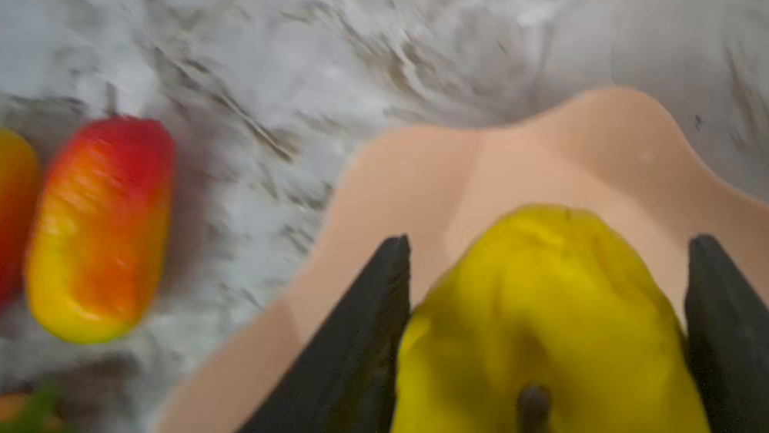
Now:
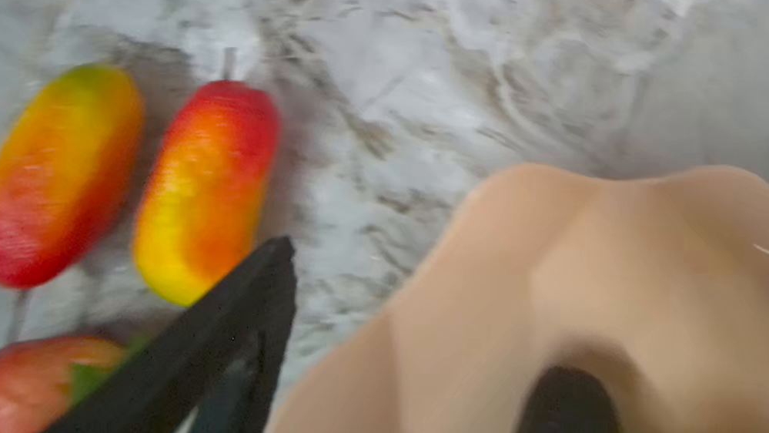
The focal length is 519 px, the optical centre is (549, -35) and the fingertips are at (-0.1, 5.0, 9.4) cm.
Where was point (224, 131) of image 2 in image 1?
[101, 164]
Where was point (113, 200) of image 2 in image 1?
[14, 258]
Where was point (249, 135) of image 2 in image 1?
[130, 163]
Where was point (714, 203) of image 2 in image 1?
[600, 125]
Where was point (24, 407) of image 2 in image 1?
out of view
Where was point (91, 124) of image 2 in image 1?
out of view
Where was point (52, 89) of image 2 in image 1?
out of view
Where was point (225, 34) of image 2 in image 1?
[117, 73]
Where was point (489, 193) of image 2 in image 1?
[364, 165]
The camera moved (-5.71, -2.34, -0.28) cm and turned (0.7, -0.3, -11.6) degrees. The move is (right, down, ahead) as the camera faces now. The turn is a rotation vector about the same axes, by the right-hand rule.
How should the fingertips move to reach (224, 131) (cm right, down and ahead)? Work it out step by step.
In image 1: (101, 164)
Lens distortion: small
With the camera's turn undone = (101, 164) rotated by (-0.7, 0.3, 11.6) degrees = (73, 76)
Disparity in x = 73 − 224 = -151 px
Pixels from centre = 73 − 549 = -476 px
Depth = (focal length × move right − pixels from centre × move ahead) / disparity = (519 × (-5.71) − (-476) × (-0.28)) / (-151) = (-2963.49 − 133.28) / (-151) = -3096.77 / (-151) = 20.5 cm
Right of the camera ≈ -12.8 cm
Down from the camera ≈ 6.1 cm
Offset = (right, down, depth) − fingertips = (-12.8, 6.1, 20.5) − (-0.1, 5.0, 9.4) = (-12.7, 1.1, 11.1) cm
Between the fingers? no
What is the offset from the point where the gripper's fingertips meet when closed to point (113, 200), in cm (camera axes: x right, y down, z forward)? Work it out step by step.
In image 1: (14, 258)
Lens distortion: small
With the camera's turn undone = (14, 258) rotated by (-0.7, 0.3, 11.6) degrees = (-32, 151)
Disparity in x = -32 − 113 = -145 px
Pixels from centre = -32 − 549 = -581 px
Depth = (focal length × move right − pixels from centre × move ahead) / disparity = (519 × (-5.71) − (-581) × (-0.28)) / (-145) = (-2963.49 − 162.68) / (-145) = -3126.17 / (-145) = 21.6 cm
Right of the camera ≈ -18.2 cm
Down from the camera ≈ 9.1 cm
Offset = (right, down, depth) − fingertips = (-18.2, 9.1, 21.6) − (-0.1, 5.0, 9.4) = (-18.1, 4.1, 12.2) cm
Between the fingers? no
